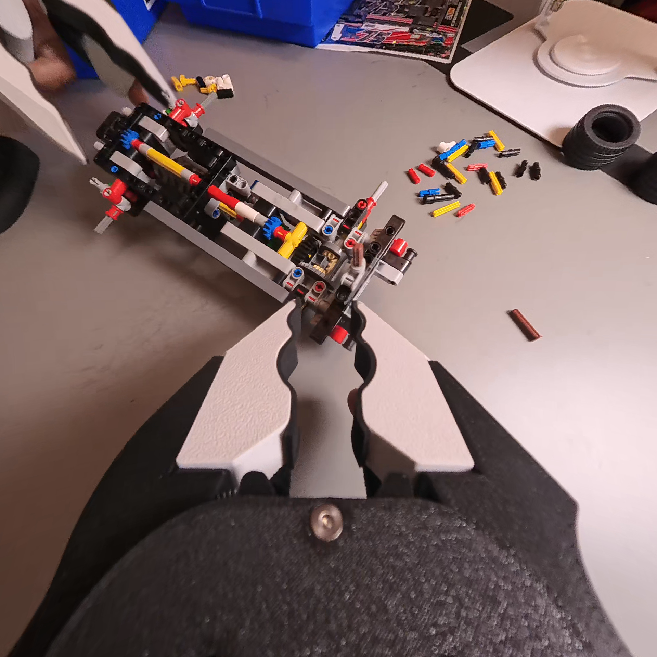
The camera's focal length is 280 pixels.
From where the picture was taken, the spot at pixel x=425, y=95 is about 27.9 cm away.
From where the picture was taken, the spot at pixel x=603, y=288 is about 19.2 cm away.
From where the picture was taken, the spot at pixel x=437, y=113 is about 26.8 cm away.
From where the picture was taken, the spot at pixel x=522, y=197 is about 22.5 cm away.
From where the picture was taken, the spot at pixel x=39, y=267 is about 22.7 cm away.
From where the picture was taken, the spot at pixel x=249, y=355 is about 9.5 cm away.
